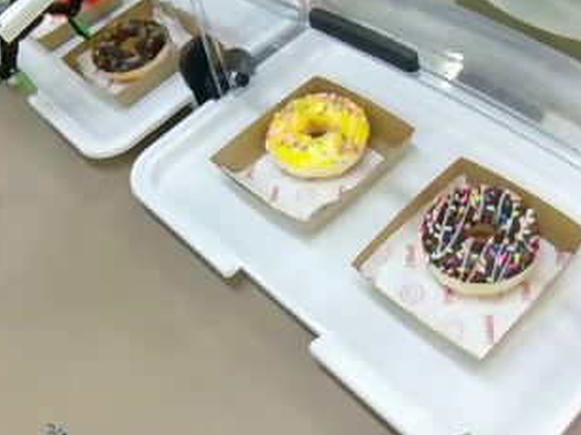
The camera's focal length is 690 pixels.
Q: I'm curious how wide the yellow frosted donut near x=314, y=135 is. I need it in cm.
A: 9.2 centimeters.
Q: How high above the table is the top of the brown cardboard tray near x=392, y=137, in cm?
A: 3.1 centimeters.
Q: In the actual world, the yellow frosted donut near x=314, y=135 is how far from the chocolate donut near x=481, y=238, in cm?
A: 19.7 centimeters.
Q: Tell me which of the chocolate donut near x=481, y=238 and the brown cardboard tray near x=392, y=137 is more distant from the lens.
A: The brown cardboard tray.
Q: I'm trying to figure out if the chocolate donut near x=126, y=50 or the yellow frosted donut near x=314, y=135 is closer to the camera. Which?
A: The yellow frosted donut.
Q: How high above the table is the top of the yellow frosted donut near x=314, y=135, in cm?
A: 4.0 centimeters.
